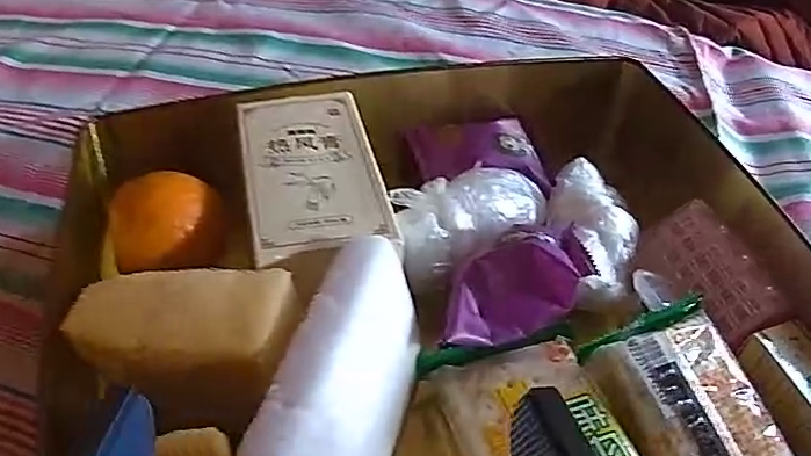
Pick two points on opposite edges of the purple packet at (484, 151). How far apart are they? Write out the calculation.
True size ~ 6.3 cm
Edge pixels: (407, 144), (538, 156)
Size in the image = sqrt((538 - 407)**2 + (156 - 144)**2) = 132 px
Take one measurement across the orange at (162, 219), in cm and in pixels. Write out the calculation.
True size ~ 4.5 cm
Edge pixels: (108, 224), (224, 215)
Size in the image = sqrt((224 - 108)**2 + (224 - 215)**2) = 116 px
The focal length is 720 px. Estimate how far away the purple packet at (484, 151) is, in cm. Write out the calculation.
Distance from the camera = focal length * true size / size in the image = 720 * 6.3 / 132 = 34.4 cm
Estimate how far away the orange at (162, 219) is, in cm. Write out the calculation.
Distance from the camera = focal length * true size / size in the image = 720 * 4.5 / 116 = 27.9 cm
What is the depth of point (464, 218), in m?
0.27
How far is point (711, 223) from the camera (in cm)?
26.5
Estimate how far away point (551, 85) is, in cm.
34.1
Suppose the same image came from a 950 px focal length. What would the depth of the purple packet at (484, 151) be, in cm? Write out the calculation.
Distance from the camera = focal length * true size / size in the image = 950 * 6.3 / 132 = 45.3 cm
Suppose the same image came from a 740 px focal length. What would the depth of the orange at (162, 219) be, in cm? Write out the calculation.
Distance from the camera = focal length * true size / size in the image = 740 * 4.5 / 116 = 28.7 cm
